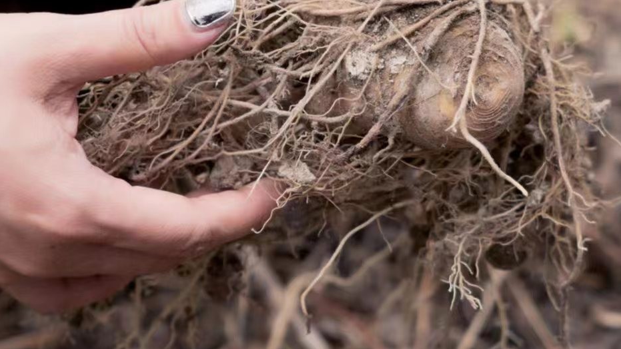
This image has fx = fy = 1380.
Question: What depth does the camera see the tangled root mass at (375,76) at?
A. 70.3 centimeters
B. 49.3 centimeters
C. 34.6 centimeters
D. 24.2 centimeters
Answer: B.

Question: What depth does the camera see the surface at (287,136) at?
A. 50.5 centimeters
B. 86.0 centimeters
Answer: A.

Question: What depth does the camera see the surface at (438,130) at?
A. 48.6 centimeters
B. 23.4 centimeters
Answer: A.

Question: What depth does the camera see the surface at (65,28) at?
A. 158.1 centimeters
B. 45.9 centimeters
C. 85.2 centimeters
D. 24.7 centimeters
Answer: B.

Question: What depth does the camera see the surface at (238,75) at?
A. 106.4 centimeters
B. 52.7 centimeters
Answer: B.

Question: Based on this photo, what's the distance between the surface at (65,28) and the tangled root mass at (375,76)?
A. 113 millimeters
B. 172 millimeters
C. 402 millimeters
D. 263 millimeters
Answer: A.

